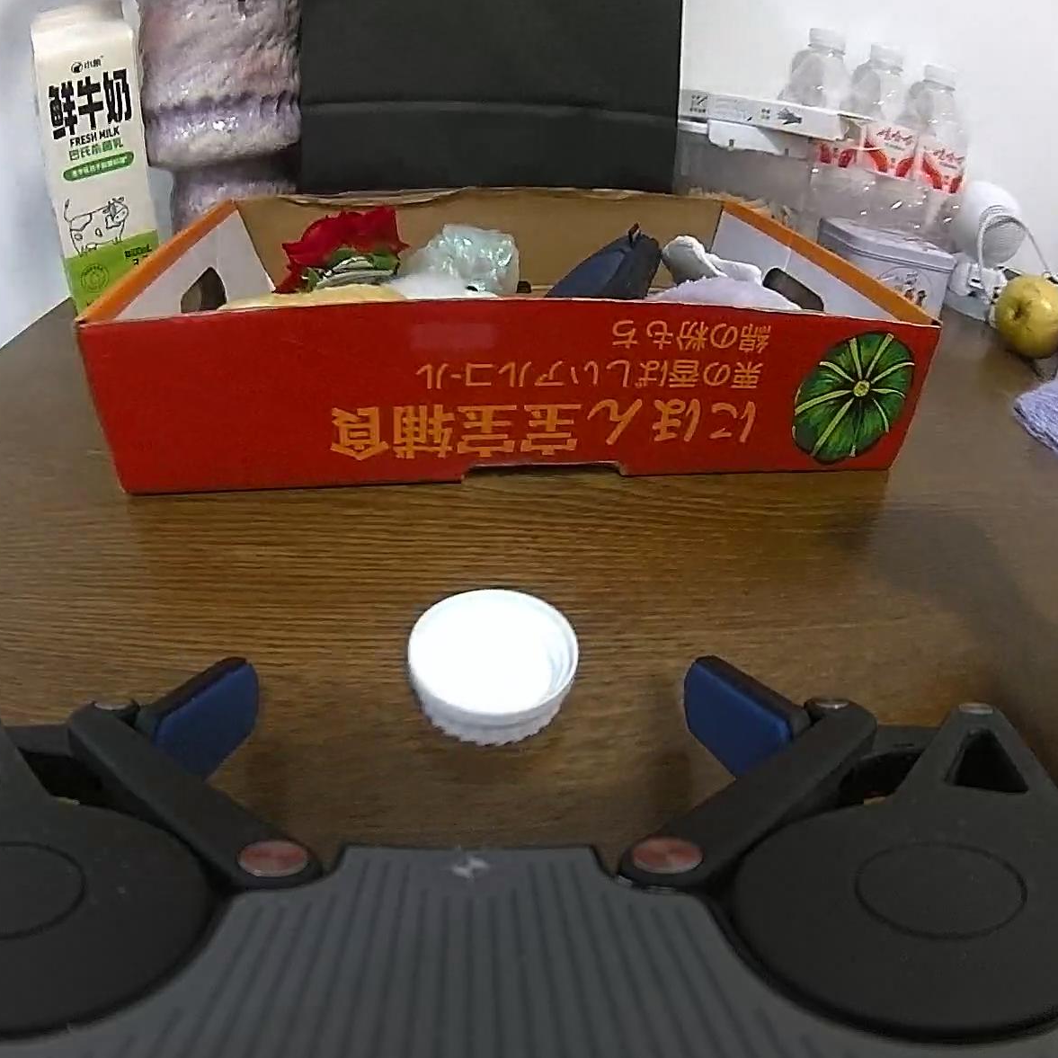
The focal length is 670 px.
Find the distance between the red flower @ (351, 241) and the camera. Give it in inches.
Roughly 10.1 in from the viewpoint.

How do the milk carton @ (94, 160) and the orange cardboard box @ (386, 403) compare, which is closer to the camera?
It's the orange cardboard box.

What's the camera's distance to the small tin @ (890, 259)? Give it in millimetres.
Somewhere near 398 mm.

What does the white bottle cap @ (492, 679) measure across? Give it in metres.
Just about 0.040 m.

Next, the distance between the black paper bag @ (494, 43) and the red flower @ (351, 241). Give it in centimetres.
About 22.3 cm apart.

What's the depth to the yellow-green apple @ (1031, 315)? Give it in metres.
It's 0.371 m away.

